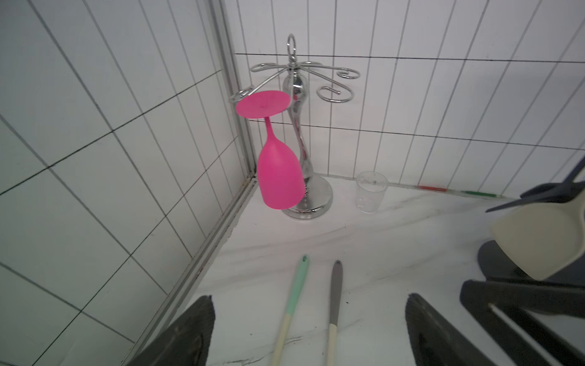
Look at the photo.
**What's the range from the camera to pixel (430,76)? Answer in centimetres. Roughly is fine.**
Roughly 44 cm

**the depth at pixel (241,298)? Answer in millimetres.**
Roughly 376 mm

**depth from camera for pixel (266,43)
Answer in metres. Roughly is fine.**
Roughly 0.51 m

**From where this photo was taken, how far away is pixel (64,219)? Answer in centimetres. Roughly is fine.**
Roughly 29 cm

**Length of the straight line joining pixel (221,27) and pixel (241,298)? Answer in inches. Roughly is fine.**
Roughly 21 in

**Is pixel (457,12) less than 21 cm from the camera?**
No

